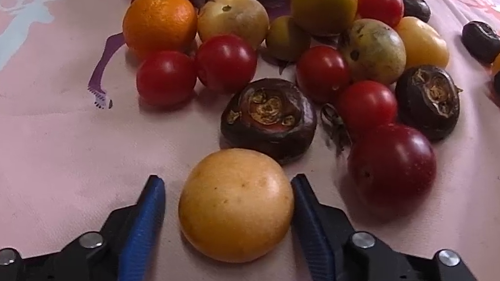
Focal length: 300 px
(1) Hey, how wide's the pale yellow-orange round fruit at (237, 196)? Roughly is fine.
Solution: 0.04 m, roughly.
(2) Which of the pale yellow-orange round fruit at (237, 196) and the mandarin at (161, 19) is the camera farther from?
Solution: Looks like the mandarin.
